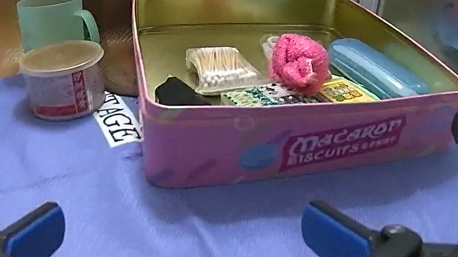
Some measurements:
Q1. For the blue case at x=375, y=73 and the pink biscuit tin at x=307, y=147, which is farther from the camera?
A1. the blue case

Q2. Determine the distance from the green mug at x=54, y=19 to the lidded can at x=62, y=86. No need to be exact.
A2. 10 cm

Q3. how far is the pink biscuit tin at x=307, y=147 from the cotton swab pack at x=220, y=69 in real life
No need to be exact.
A3. 14 cm

Q4. Measure the width of the lidded can at x=62, y=86 from the image. No need to be exact.
A4. 8 cm

Q5. Compute the depth of the green mug at x=54, y=19 in camera coordinates. No need to be exact.
A5. 39 cm

